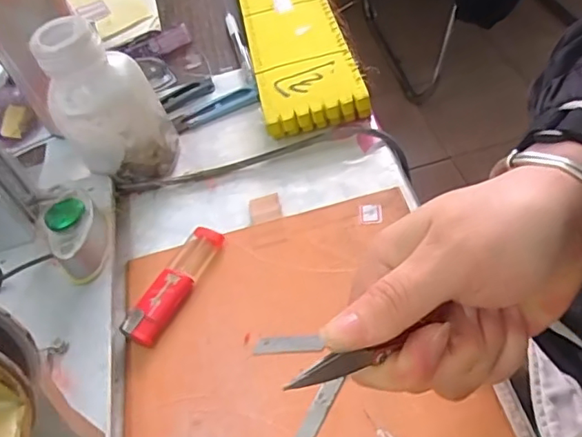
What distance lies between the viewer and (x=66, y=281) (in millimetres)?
338

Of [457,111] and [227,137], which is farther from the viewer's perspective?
[457,111]

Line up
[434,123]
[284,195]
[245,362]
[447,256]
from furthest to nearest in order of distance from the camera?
1. [434,123]
2. [284,195]
3. [245,362]
4. [447,256]

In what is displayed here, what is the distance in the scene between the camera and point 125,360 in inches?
12.77

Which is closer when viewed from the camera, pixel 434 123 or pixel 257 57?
pixel 257 57

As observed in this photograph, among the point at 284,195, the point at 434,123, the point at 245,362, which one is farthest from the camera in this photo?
the point at 434,123

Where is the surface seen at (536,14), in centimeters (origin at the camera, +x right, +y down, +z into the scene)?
(72.1, -59.8, 152.1)

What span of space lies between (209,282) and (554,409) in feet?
0.679

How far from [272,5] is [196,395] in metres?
0.365

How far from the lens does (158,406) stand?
0.994 ft

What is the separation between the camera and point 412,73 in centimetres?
169.3

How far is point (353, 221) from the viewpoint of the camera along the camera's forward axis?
1.173ft

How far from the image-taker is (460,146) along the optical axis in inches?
52.35

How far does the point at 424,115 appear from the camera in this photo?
1.500 meters

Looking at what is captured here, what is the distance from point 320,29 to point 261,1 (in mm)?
85

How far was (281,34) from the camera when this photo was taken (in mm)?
477

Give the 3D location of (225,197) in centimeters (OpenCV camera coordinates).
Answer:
(-4.6, -1.6, 39.6)

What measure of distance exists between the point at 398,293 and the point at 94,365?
0.188 metres

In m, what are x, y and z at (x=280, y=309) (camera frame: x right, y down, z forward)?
(-0.006, 0.053, 0.326)

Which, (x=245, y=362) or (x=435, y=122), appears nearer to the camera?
(x=245, y=362)

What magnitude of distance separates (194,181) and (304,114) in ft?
0.312

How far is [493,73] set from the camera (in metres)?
1.520

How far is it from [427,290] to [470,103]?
56.88 inches
